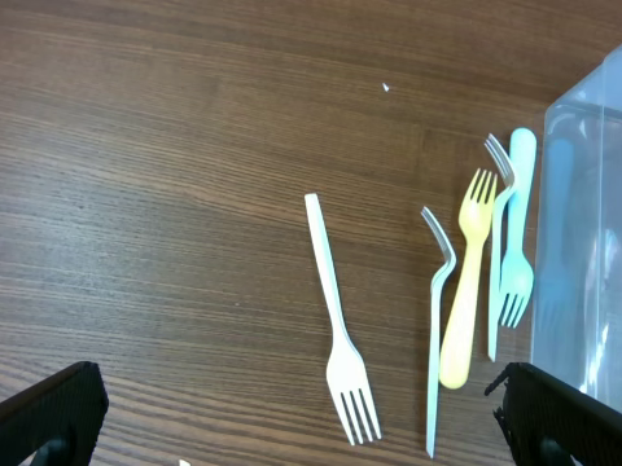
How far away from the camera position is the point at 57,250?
27.3 centimetres

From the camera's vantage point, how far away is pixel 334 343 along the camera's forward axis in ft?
0.924

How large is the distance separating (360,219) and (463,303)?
93 millimetres

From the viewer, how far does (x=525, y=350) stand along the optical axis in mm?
304

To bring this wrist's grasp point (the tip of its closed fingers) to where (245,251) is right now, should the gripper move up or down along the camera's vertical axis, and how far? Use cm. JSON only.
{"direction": "up", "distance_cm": 2.1}

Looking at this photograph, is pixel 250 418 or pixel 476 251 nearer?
pixel 250 418

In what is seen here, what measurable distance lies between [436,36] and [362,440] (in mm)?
321

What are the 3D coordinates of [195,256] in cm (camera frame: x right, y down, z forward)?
(-7.9, 1.6, 28.5)

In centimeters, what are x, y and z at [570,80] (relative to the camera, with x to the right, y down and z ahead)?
(22.6, -13.2, 36.5)

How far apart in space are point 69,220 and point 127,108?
0.297 feet

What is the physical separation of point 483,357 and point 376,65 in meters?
0.239

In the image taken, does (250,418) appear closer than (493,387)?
Yes

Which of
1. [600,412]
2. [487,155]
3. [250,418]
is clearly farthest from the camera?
[487,155]

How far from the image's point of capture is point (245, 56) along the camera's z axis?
0.325m

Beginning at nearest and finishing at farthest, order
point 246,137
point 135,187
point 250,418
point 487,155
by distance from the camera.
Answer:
point 250,418
point 135,187
point 246,137
point 487,155

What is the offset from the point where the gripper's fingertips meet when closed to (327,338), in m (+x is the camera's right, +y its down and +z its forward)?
(0.013, 0.038, 0.191)

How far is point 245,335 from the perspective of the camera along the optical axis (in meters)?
0.278

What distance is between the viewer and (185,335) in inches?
10.75

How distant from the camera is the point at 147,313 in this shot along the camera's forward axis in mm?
272

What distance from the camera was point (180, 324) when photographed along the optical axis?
0.899ft

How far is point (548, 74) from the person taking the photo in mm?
363

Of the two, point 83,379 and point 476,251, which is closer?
point 83,379

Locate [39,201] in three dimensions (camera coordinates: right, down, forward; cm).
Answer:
(-18.2, -2.1, 27.8)

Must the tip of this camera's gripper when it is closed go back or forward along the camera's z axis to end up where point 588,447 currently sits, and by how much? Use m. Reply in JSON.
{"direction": "back", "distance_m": 0.027}

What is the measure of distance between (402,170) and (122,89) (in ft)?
0.708

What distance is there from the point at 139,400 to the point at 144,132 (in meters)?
0.182

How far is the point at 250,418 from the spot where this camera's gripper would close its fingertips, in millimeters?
196
